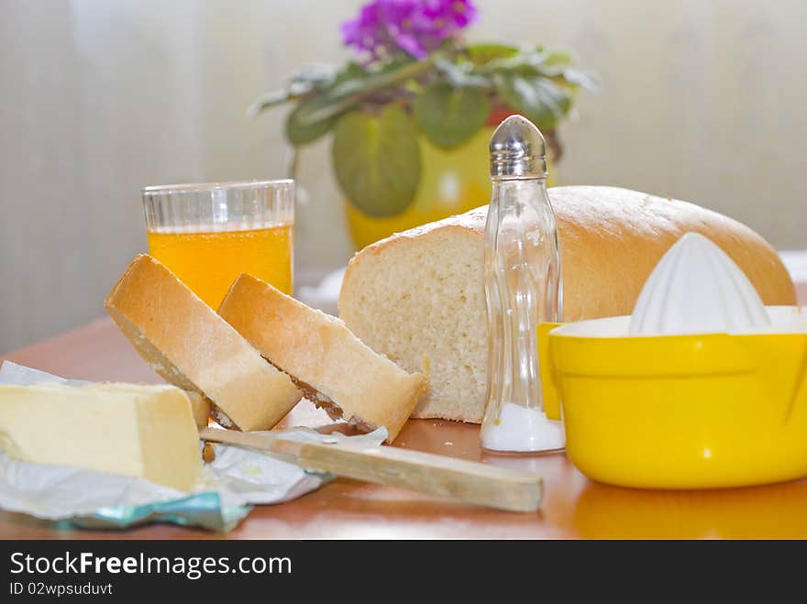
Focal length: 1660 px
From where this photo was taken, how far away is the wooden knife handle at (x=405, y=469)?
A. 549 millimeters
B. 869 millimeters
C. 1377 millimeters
A

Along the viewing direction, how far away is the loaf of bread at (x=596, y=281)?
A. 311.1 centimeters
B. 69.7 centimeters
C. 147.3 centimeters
B

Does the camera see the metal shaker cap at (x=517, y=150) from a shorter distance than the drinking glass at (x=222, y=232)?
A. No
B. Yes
B

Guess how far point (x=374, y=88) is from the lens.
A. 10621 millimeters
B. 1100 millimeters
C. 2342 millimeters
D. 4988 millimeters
B

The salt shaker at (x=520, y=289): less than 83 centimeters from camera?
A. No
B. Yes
B

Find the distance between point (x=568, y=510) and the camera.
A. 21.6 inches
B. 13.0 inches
A

